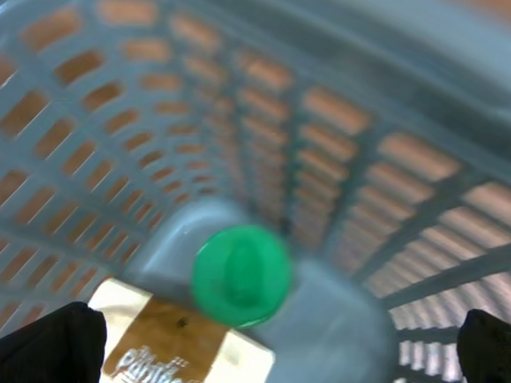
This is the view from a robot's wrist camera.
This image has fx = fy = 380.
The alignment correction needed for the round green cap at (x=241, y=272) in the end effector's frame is 2.3 cm left and 8.6 cm down.
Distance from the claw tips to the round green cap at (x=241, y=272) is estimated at 15.9 cm.
